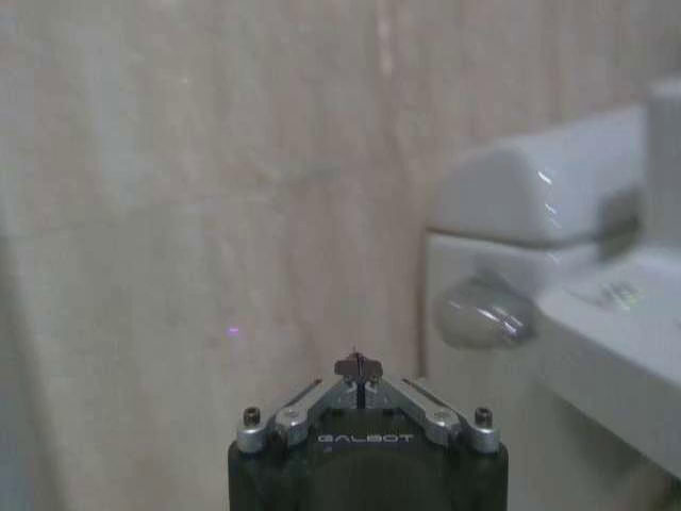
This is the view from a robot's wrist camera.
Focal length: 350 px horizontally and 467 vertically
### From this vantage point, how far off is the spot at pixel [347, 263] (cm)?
33.3 centimeters

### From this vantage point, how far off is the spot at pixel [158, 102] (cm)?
27.9 centimeters

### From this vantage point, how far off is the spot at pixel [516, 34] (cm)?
41.2 centimeters

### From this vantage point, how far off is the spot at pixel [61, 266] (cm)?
25.6 centimeters

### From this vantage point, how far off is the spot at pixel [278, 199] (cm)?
31.2 centimeters

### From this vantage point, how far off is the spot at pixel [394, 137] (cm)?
35.4 centimeters

